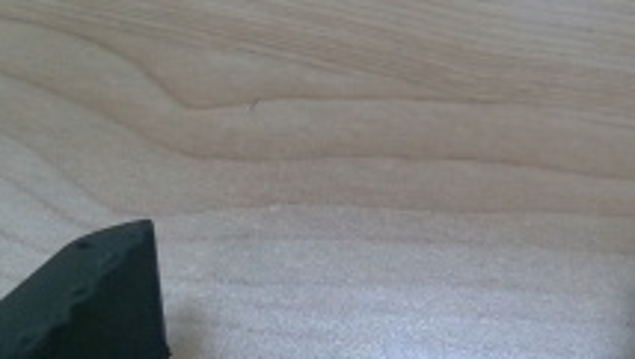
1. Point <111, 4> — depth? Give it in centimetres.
14.7 centimetres.
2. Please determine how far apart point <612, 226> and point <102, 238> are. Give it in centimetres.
8.5 centimetres.
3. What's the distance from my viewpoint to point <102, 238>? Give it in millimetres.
86 millimetres.
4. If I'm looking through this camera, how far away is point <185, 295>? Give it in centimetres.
11.2 centimetres.
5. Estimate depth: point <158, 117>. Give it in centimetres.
13.1 centimetres.
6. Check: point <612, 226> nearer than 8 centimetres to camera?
No.
